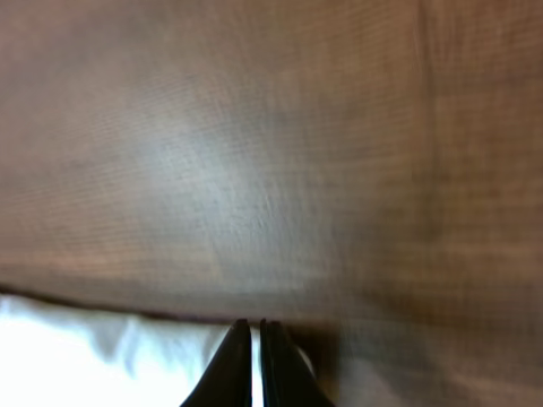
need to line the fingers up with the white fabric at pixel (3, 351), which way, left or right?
Left.
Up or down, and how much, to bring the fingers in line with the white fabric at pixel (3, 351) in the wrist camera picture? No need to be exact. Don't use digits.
Down four inches.
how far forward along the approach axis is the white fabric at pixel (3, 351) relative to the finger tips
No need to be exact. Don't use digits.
Three inches.
